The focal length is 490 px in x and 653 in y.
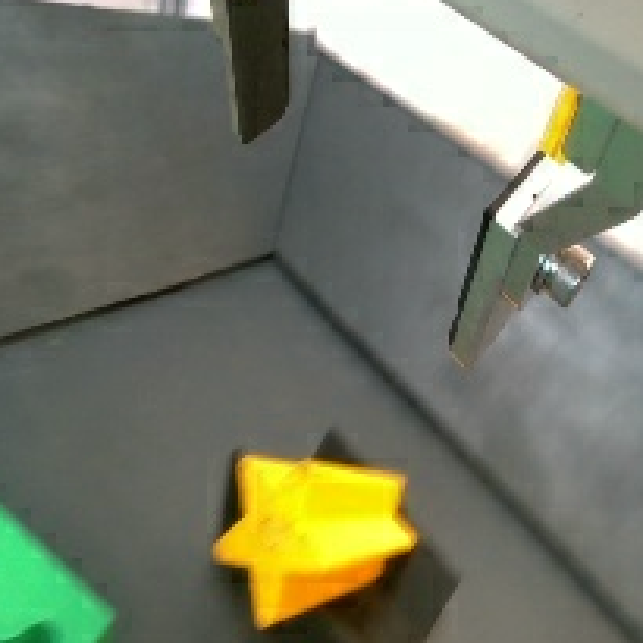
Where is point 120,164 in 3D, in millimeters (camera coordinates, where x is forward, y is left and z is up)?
(451, 185, 109)

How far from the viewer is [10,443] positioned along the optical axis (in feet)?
1.095

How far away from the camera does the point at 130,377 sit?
15.77 inches

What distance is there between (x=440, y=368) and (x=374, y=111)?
0.256 meters

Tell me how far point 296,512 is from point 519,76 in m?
0.512

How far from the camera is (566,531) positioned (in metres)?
0.400

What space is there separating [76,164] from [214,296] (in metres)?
0.154

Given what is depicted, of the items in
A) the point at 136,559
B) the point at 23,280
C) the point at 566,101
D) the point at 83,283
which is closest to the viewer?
the point at 136,559

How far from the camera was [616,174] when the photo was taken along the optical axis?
8.9 centimetres

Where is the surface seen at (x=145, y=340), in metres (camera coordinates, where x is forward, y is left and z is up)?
(0.434, 0.155, -0.012)

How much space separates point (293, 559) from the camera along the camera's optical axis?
20.4cm

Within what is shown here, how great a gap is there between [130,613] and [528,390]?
344mm

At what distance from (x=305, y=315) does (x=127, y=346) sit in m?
0.182

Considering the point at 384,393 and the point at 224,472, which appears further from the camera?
the point at 384,393

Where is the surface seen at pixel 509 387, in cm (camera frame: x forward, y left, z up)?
(44.6, -17.1, -4.5)

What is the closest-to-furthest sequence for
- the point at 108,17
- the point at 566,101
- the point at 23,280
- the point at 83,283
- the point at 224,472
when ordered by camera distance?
the point at 224,472, the point at 23,280, the point at 83,283, the point at 108,17, the point at 566,101

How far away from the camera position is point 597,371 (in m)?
0.427

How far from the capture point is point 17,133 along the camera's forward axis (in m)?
0.396

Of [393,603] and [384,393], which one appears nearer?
[393,603]

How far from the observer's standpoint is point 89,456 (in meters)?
0.344

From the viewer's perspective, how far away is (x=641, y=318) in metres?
0.430

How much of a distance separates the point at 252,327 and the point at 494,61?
37.6 centimetres
